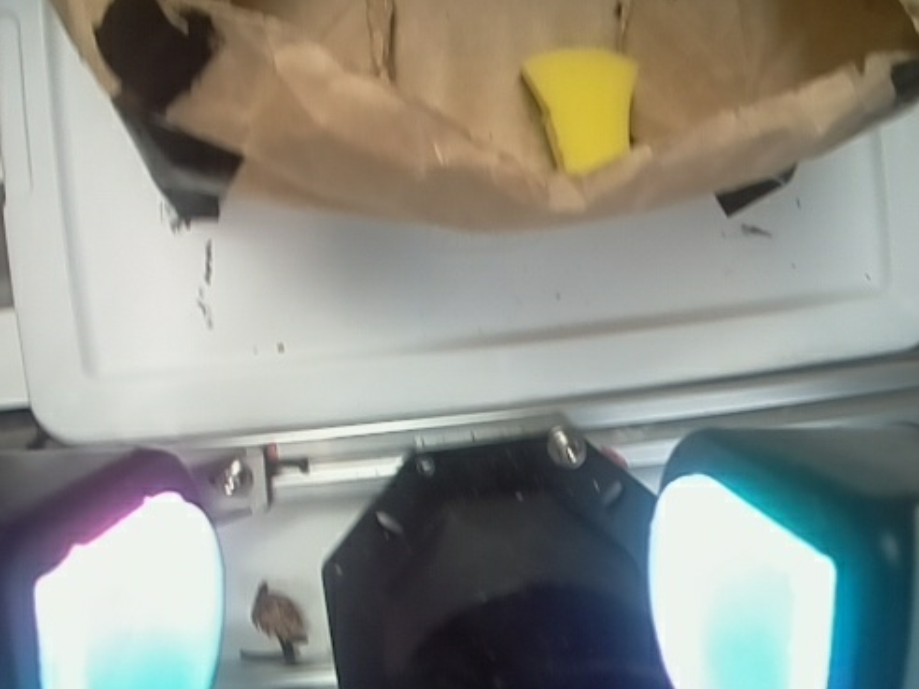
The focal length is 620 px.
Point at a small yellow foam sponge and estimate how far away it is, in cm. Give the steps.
Location: (583, 86)
Opposite edges: (544, 120), (633, 86)
Apparent span = sqrt((633 - 544)**2 + (120 - 86)**2) = 95 px
Actual span ~ 3.7 cm
Depth = focal length * actual span / apparent span = 620 * 3.7 / 95 = 24.1 cm
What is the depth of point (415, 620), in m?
0.201
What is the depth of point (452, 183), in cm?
14.6
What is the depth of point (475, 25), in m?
0.274
